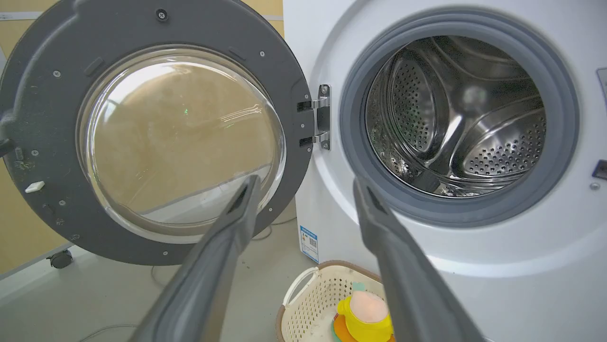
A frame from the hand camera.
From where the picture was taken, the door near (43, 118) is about 10.6 in away.
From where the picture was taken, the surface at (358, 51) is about 15.7 in away.
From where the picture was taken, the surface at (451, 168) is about 27.6 in away.
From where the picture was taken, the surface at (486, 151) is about 24.6 in away.
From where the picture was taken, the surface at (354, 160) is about 19.2 in away.
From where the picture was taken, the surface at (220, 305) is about 2.5 in away.
